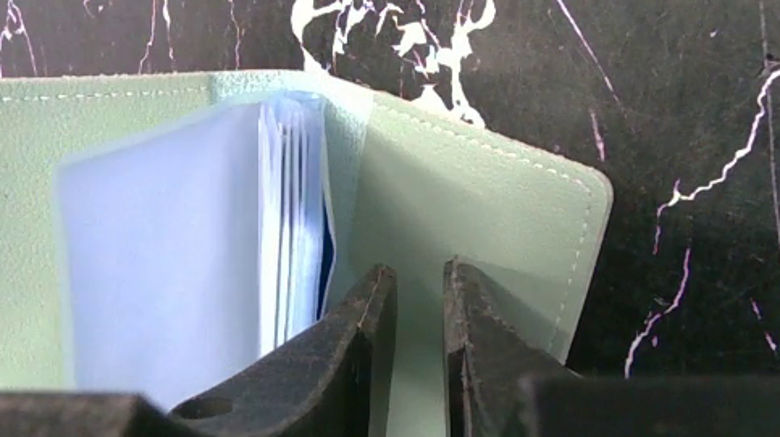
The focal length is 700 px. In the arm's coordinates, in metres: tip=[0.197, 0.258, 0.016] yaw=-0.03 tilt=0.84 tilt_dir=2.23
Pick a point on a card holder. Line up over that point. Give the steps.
Card holder: at (444, 192)
Spot straight below the gripper: (436, 268)
Gap right in the picture ≈ 0.002 m
Gap up in the picture ≈ 0.017 m
Picture right, in the arm's axes = (cos(yaw), sin(yaw)) = (cos(-0.03), sin(-0.03)) = (1.000, -0.030)
Picture up, in the arm's axes = (-sin(yaw), cos(yaw)) = (0.030, 1.000)
Move = gap right * picture right + gap up * picture up = 0.002 * (1.000, -0.030) + 0.017 * (0.030, 1.000) = (0.003, 0.017) m
Goal = tip + move = (0.197, 0.258) + (0.003, 0.017) = (0.200, 0.275) m
Distance to move = sqrt(0.003^2 + 0.017^2) = 0.017 m
Lined up to begin with (within 0.02 m)? 0.017 < 0.02, so yes
